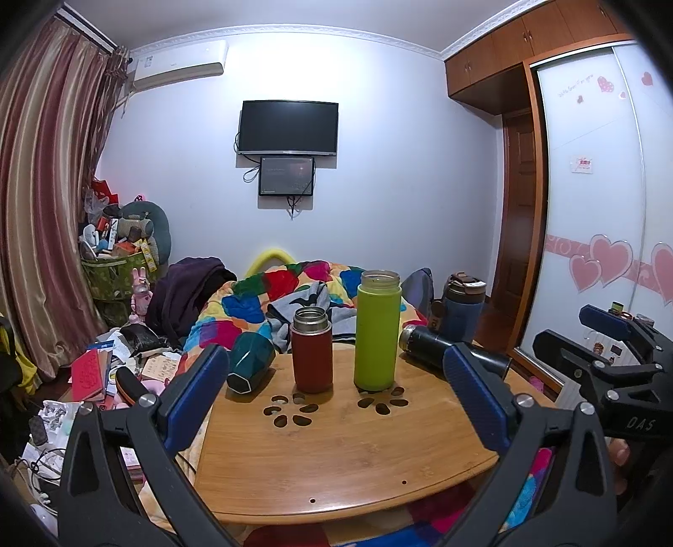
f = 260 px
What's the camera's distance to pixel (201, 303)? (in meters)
It's about 0.932 m away.
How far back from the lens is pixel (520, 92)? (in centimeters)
Looks like 133.1 cm.
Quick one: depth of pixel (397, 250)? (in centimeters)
218.9 cm from the camera.
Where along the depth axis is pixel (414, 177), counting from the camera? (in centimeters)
204.2 cm, roughly.
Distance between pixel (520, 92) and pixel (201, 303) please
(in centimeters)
Approximately 265.9 cm.
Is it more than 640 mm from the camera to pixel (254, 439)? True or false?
False.
